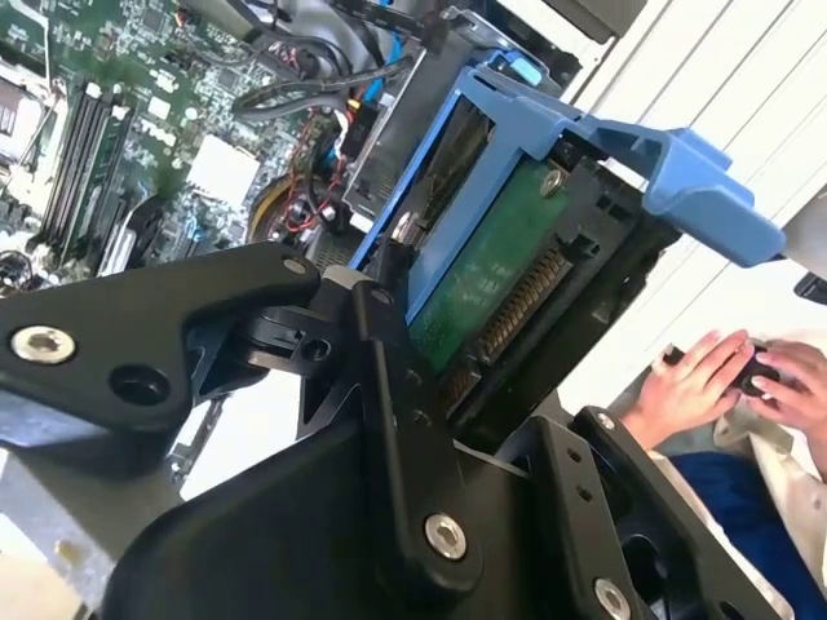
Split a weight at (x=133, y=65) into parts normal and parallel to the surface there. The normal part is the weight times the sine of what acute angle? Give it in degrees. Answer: 86
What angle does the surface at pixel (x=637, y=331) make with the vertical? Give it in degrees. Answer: 90
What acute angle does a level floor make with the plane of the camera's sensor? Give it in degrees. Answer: 31
